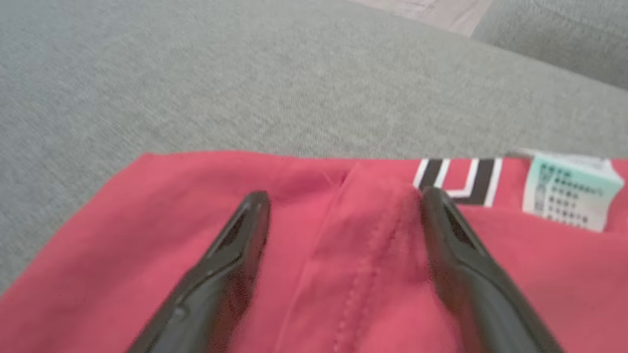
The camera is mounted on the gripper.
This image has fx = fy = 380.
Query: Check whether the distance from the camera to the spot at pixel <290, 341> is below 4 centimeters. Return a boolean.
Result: False
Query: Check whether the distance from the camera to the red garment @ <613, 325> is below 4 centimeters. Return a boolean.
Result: False
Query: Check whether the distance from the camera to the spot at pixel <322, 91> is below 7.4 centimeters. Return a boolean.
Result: False
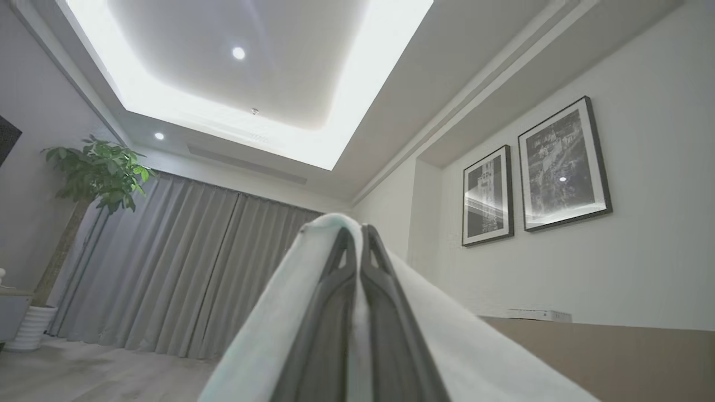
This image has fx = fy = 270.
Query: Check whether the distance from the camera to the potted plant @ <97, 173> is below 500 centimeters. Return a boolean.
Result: True
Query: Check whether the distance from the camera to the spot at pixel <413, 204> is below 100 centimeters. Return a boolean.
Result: False
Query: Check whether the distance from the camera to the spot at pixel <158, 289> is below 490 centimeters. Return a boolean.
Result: True
